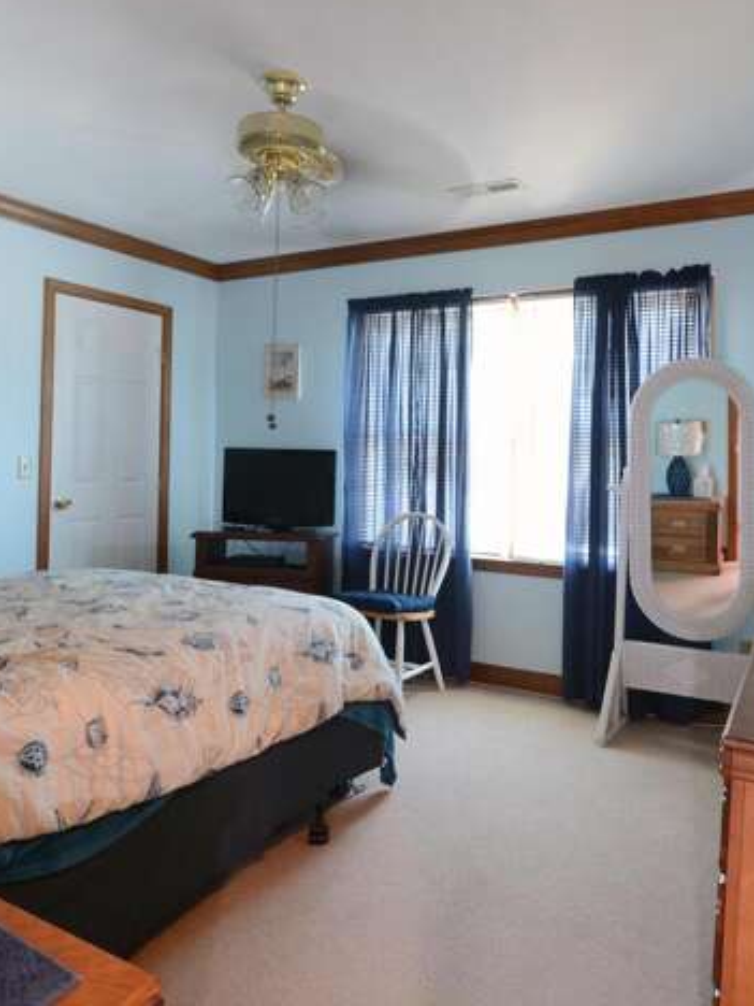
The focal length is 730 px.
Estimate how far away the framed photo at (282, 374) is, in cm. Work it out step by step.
Endpoints: (282, 342), (282, 400)
Real span ≈ 36.7 cm
Span in pixels = 400 − 342 = 58 px
Depth = focal length × real span ÷ span in pixels = 730 × 36.7 ÷ 58 = 461.9 cm
